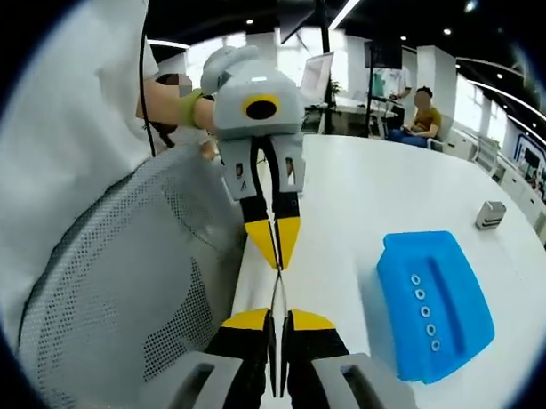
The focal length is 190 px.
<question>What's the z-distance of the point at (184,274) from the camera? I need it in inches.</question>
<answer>7.3 inches.</answer>
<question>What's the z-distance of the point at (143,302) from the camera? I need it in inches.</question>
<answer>5.3 inches.</answer>
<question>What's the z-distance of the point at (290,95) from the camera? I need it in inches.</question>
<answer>4.8 inches.</answer>
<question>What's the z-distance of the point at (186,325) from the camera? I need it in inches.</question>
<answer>6.2 inches.</answer>
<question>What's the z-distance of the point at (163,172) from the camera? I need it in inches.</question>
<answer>7.5 inches.</answer>
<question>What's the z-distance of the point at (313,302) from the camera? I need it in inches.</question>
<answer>6.9 inches.</answer>
